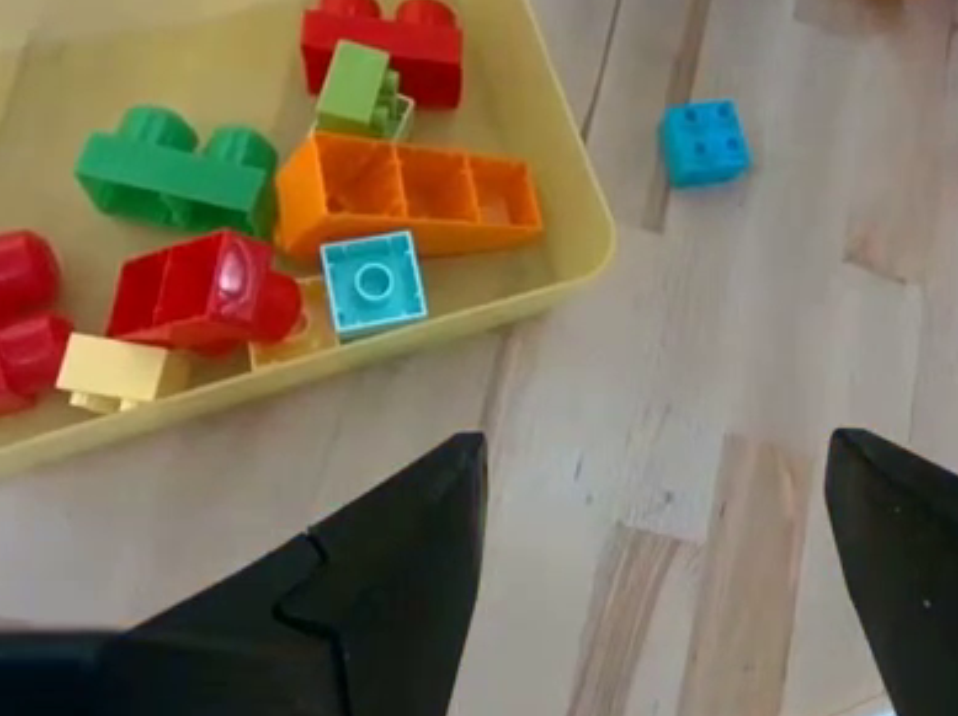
Q1. Depth estimate for the yellow bin near (x=8, y=18), please. A rough figure will do.
A1. Roughly 32 centimeters.

Q2. How far should the jaws open to grab the blue block near (x=370, y=264)? A rough figure will do.
A2. Roughly 3 centimeters.

Q3. What is the depth value of the blue block near (x=370, y=264)? A rough figure will do.
A3. It's about 29 centimeters away.

